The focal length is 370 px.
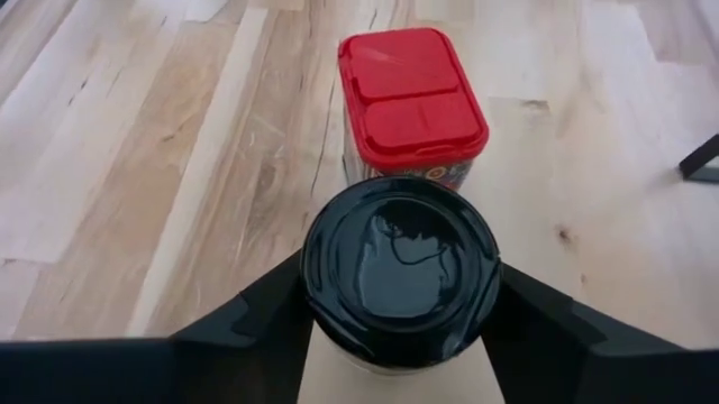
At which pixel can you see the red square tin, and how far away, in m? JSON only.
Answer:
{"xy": [412, 103], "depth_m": 0.132}

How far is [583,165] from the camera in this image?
220 millimetres

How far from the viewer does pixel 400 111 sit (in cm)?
13.0

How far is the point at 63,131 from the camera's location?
0.739 ft

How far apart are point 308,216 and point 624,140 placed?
205 millimetres

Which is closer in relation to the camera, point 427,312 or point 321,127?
point 427,312

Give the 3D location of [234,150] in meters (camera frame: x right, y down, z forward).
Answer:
(-0.077, -0.033, 0.221)

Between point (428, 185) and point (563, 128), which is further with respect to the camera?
point (563, 128)

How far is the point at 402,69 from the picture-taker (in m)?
0.140

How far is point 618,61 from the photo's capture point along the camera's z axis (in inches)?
10.39

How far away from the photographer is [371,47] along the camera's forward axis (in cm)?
14.6

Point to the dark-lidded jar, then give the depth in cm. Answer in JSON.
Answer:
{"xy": [401, 276], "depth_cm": 8.3}

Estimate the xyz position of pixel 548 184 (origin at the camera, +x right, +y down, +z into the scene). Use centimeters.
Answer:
(11.1, -1.2, 21.4)

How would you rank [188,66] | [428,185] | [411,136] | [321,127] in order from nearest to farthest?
1. [428,185]
2. [411,136]
3. [321,127]
4. [188,66]

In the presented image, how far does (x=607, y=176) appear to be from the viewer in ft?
0.713

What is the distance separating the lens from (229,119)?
9.14 inches

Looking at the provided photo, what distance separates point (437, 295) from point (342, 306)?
2.1 centimetres

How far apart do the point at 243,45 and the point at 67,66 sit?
0.397ft

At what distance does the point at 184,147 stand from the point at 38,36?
0.532 feet
